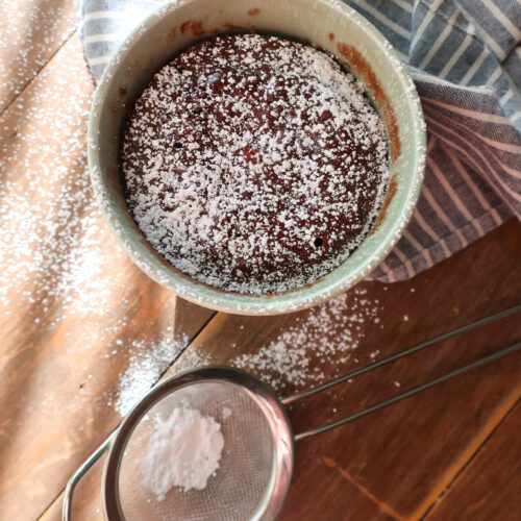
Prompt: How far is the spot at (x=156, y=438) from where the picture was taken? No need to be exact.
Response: roughly 304 millimetres

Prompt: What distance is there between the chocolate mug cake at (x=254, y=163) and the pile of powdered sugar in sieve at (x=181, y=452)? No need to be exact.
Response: roughly 118 millimetres

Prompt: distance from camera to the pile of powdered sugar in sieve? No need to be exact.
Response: roughly 302 millimetres

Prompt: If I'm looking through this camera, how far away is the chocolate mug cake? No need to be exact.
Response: roughly 248 millimetres

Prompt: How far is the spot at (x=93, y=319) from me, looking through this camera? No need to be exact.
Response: roughly 302 millimetres

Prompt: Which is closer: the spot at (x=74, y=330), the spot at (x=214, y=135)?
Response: the spot at (x=214, y=135)

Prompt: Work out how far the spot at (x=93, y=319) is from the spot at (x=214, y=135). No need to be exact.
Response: roughly 94 millimetres

